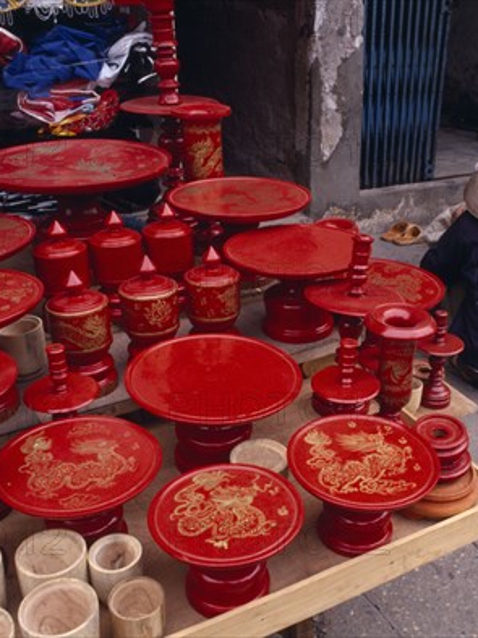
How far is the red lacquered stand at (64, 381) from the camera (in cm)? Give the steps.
Endpoints: (63, 345), (30, 410)
Physical size: about 17.8 cm
Apparent size = sqrt((63 - 30)^2 + (410 - 345)^2) = 73 px
Focal length: about 700 px
Distance = focal length * physical size / apparent size = 700 * 17.8 / 73 = 170.7 cm
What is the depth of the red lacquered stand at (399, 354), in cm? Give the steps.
Endpoints: (420, 307), (380, 414)
Physical size: about 30.5 cm
Apparent size = sqrt((420 - 380)^2 + (414 - 307)^2) = 114 px
Distance = focal length * physical size / apparent size = 700 * 30.5 / 114 = 187.3 cm
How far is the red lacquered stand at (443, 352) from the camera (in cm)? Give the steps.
Endpoints: (447, 311), (425, 408)
Physical size: about 31.3 cm
Apparent size = sqrt((447 - 425)^2 + (408 - 311)^2) = 99 px
Distance = focal length * physical size / apparent size = 700 * 31.3 / 99 = 221.3 cm
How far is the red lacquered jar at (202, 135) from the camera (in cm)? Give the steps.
Endpoints: (202, 102), (202, 179)
Physical size: about 27.1 cm
Apparent size = 179 - 102 = 77 px
Distance = focal length * physical size / apparent size = 700 * 27.1 / 77 = 246.4 cm
